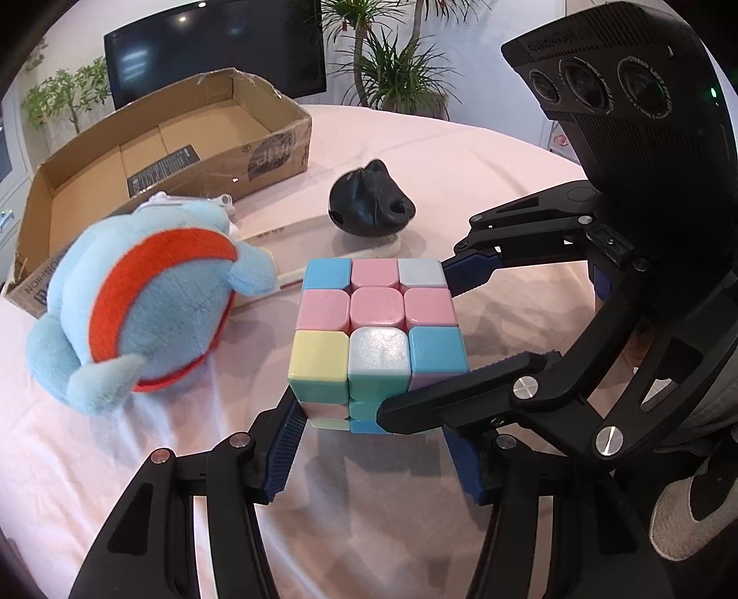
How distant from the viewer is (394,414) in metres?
0.086

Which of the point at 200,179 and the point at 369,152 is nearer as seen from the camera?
the point at 200,179

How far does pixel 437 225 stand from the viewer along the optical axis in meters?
0.257

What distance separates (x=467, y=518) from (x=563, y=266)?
0.737 feet

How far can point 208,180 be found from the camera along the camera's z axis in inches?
9.75

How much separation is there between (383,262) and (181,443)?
14.8cm

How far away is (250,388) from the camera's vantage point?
150 mm

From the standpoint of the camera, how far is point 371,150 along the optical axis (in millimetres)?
411

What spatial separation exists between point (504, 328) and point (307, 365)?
0.465 ft

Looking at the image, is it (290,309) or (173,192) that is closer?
(290,309)

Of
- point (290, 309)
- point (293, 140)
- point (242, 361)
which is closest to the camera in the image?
point (242, 361)

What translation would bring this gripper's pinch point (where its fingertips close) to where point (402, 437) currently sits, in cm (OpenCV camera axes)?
(1.7, 3.0, 0.1)

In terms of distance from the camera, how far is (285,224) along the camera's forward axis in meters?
0.255

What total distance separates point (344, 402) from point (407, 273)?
0.055m

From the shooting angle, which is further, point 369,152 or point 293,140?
point 369,152

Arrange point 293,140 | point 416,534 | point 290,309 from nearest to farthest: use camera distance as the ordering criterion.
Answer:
point 416,534 < point 290,309 < point 293,140

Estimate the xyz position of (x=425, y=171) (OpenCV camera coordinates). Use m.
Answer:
(0.075, -0.185, 0.348)

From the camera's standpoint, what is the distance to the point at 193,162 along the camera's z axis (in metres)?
0.261

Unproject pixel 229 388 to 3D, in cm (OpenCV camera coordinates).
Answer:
(-8.2, 4.7, 14.9)

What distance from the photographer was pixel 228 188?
0.278m

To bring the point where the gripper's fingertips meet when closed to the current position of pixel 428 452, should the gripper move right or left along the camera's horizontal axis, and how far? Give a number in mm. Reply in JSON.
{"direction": "right", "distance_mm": 29}

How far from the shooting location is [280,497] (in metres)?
0.110

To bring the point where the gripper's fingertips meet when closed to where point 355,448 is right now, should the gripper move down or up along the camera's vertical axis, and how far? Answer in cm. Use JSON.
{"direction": "down", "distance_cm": 3.3}

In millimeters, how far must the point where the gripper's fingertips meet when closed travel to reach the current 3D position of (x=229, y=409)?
82

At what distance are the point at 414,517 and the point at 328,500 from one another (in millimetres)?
41

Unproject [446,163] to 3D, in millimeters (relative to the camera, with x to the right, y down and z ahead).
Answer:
(113, -214, 371)

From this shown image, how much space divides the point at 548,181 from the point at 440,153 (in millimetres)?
183
